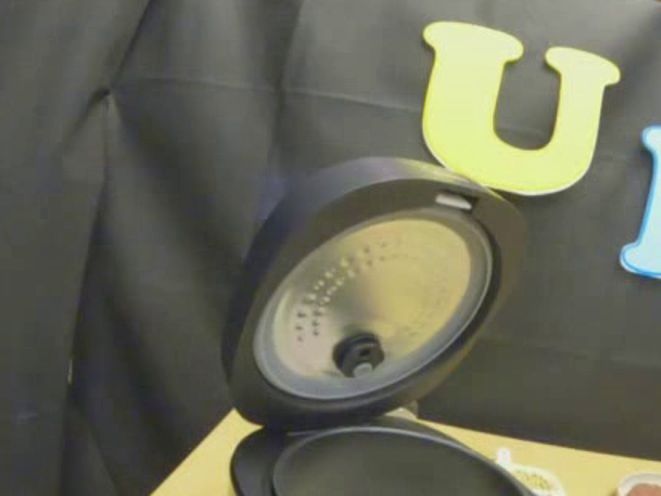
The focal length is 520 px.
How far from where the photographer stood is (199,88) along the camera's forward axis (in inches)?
36.57

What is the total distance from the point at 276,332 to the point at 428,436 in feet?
0.670

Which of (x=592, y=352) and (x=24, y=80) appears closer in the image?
(x=24, y=80)

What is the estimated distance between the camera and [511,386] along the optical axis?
902 mm

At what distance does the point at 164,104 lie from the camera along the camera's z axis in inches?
36.76

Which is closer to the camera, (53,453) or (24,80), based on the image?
(24,80)

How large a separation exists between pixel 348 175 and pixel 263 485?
277 millimetres

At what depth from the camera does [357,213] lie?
340mm

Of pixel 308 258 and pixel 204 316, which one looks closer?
pixel 308 258

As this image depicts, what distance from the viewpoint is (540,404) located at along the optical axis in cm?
89.4

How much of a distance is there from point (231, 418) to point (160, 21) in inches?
35.07

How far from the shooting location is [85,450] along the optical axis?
0.968 meters

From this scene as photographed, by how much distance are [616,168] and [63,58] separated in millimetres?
1040

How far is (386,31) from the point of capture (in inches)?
35.53

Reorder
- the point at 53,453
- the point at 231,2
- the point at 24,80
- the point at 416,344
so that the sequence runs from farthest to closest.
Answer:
the point at 231,2 > the point at 53,453 > the point at 24,80 > the point at 416,344

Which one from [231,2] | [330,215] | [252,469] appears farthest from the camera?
[231,2]

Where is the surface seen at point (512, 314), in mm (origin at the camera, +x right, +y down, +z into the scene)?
(338, 134, 897)

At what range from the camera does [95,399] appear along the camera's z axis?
98.6 centimetres

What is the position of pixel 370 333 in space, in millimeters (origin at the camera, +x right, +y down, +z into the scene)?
(36, 88, 455)

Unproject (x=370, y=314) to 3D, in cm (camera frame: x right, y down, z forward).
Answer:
(3.5, 6.6, 44.2)

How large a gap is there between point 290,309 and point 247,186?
583mm

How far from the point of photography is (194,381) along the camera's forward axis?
96.9 centimetres

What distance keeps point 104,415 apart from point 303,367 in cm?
78.0
